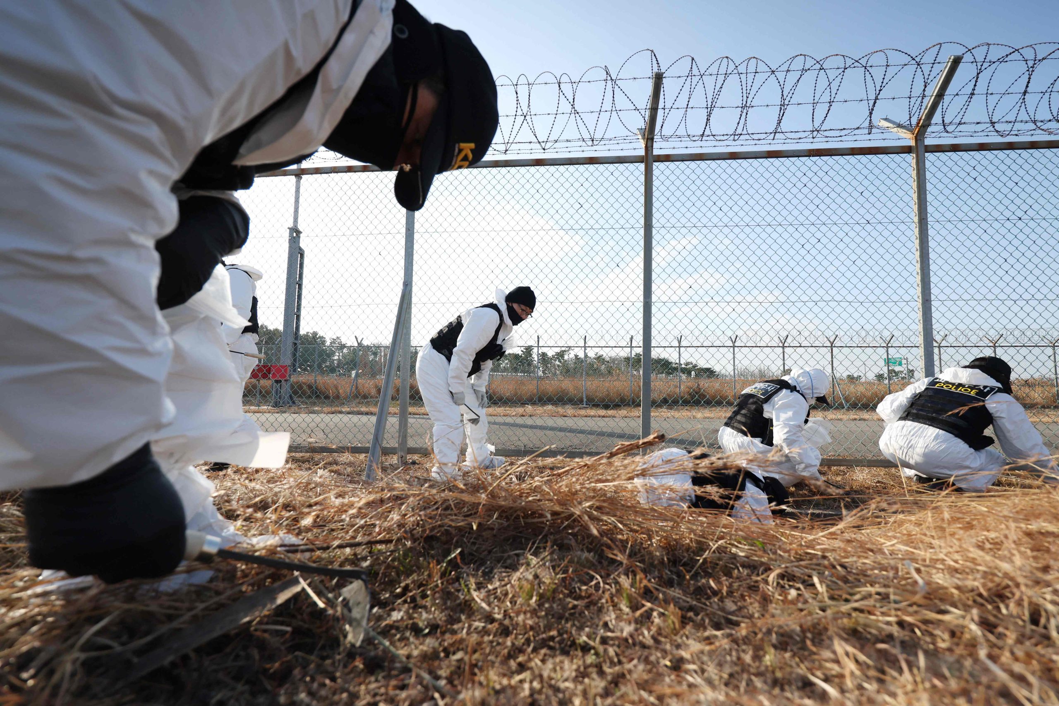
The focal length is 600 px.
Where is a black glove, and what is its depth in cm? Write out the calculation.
Location: (109, 522)
Endpoints: (27, 532), (183, 513)
Span in the image = sqrt((183 - 27)^2 + (532 - 513)^2) = 157 px
Physical span: about 12.0 cm
Distance from the camera = focal length * physical span / span in the image = 600 * 12.0 / 157 = 45.9 cm
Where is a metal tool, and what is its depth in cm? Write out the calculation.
Location: (214, 551)
Endpoints: (186, 544), (367, 578)
Span in the image = sqrt((367 - 186)^2 + (578 - 544)^2) = 184 px
Physical span: about 17.2 cm
Distance from the camera = focal length * physical span / span in the image = 600 * 17.2 / 184 = 56.1 cm
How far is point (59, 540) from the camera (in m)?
0.450
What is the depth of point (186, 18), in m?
0.432
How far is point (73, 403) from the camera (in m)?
0.418
